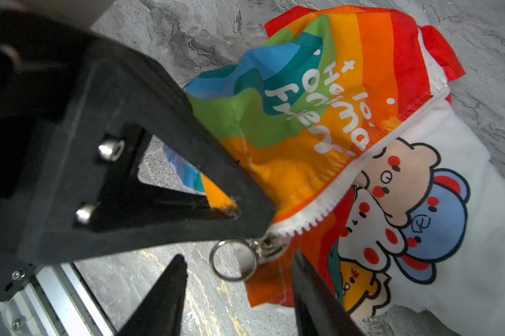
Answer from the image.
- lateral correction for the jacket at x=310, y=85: Right
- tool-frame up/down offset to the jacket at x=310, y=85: Up by 3.3 centimeters
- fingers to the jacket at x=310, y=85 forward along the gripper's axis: 16.2 centimeters
